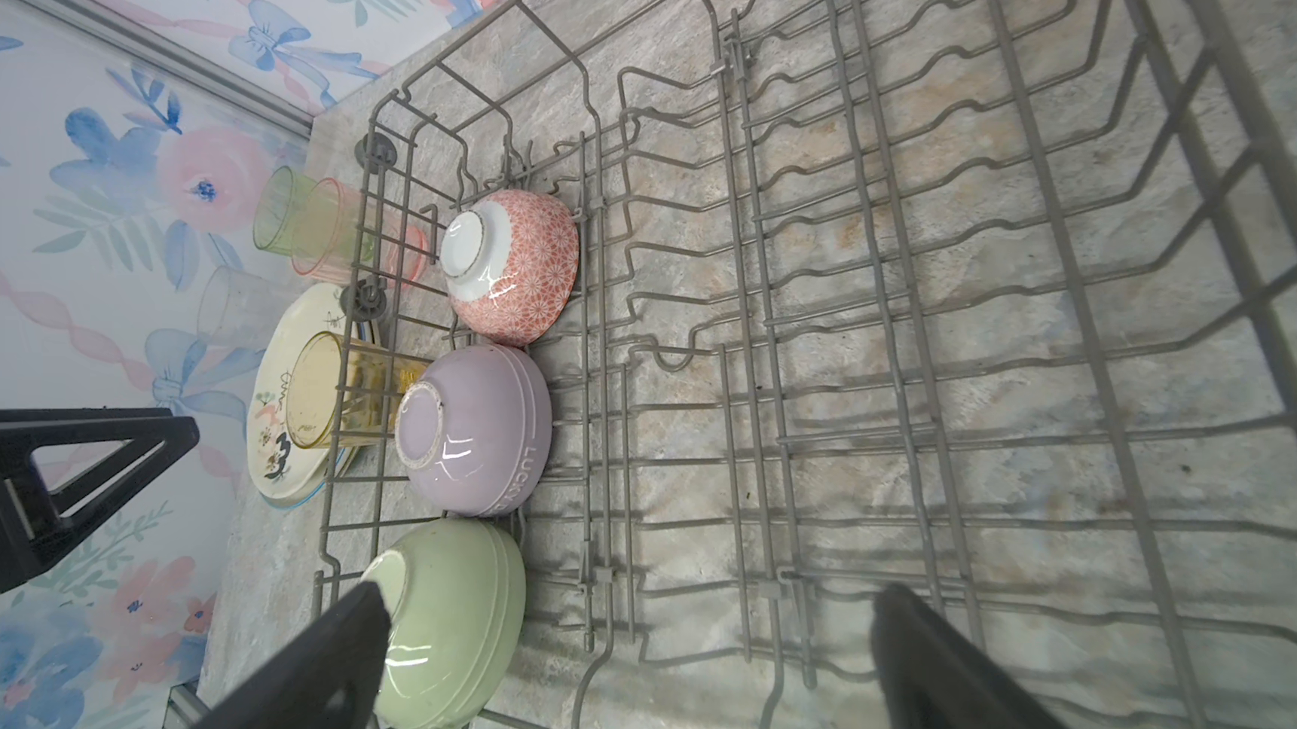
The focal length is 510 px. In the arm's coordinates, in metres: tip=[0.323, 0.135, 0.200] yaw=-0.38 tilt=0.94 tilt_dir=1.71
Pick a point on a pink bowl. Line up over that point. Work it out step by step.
Pink bowl: at (510, 245)
Going straight down, the gripper lands at: (843, 538)
Gap right in the image: about -0.179 m
Gap up in the image: about 0.171 m
Image right, in the arm's axes = (cos(yaw), sin(yaw)) = (cos(-0.38), sin(-0.38)) = (0.929, -0.371)
Image up, in the arm's axes = (-sin(yaw), cos(yaw)) = (0.371, 0.929)
Move = gap right * image right + gap up * image up = -0.179 * (0.929, -0.371) + 0.171 * (0.371, 0.929) = (-0.103, 0.225) m
Target = tip + move = (0.323, 0.135) + (-0.103, 0.225) = (0.220, 0.360) m
Length of the move = sqrt((-0.103)^2 + 0.225^2) = 0.247 m
Lined up to begin with (within 0.02 m)? 0.247 >= 0.02, so no
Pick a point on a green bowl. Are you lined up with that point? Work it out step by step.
Green bowl: at (450, 578)
Going straight down, the gripper lands at: (843, 538)
Gap right in the image: about -0.203 m
Gap up in the image: about -0.022 m
Image right, in the arm's axes = (cos(yaw), sin(yaw)) = (cos(-0.38), sin(-0.38)) = (0.929, -0.371)
Image up, in the arm's axes = (-sin(yaw), cos(yaw)) = (0.371, 0.929)
Move = gap right * image right + gap up * image up = -0.203 * (0.929, -0.371) + (-0.022) * (0.371, 0.929) = (-0.197, 0.055) m
Target = tip + move = (0.323, 0.135) + (-0.197, 0.055) = (0.126, 0.190) m
Length of the move = sqrt((-0.197)^2 + 0.055^2) = 0.205 m
Lined up (within 0.02 m)? 0.205 >= 0.02, so no
